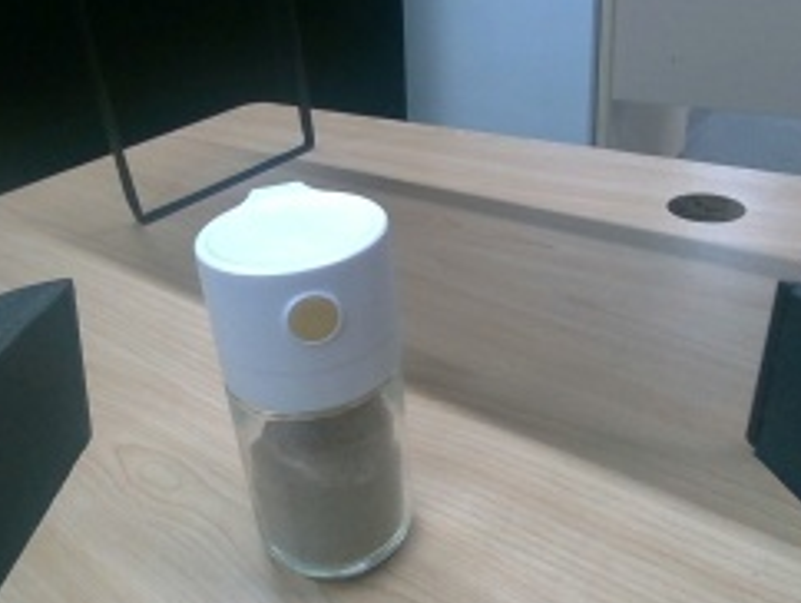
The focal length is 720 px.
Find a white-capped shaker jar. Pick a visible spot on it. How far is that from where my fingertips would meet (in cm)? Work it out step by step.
Where the fingertips would meet: at (411, 300), depth ≈ 11.2 cm
White-capped shaker jar: at (292, 250), depth ≈ 26.2 cm
Forward = object depth − fingertip depth = 26.2 − 11.2 = 15.0 cm
Right of the fingertips ≈ -3.1 cm
Down from the fingertips ≈ -0.9 cm
Straight-line distance = √(forward² + right² + down²) = √(15.0² + (-3.1)² + (-0.9)²) = 15.3 cm
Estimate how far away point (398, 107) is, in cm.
195.2
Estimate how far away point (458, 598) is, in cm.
30.1
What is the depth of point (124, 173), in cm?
71.5
